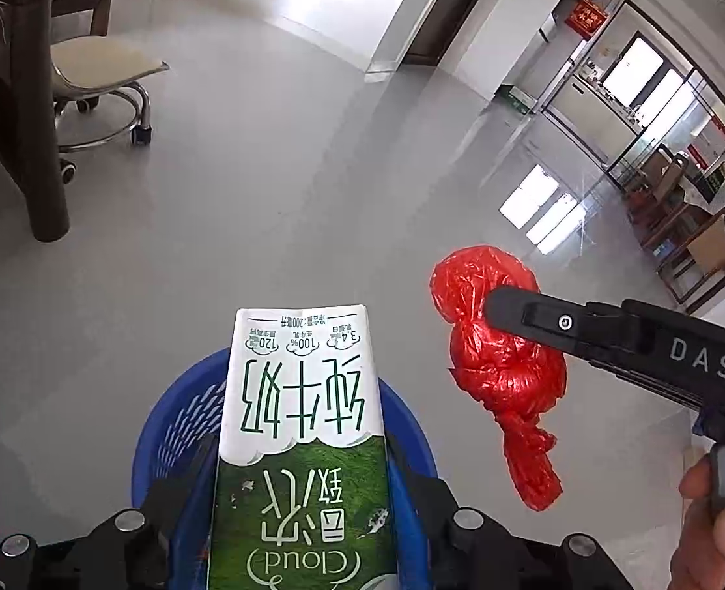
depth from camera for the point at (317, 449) 10 centimetres
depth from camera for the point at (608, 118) 399 centimetres
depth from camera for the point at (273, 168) 90 centimetres
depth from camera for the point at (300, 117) 113 centimetres
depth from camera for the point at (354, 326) 13 centimetres
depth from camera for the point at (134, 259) 58 centimetres
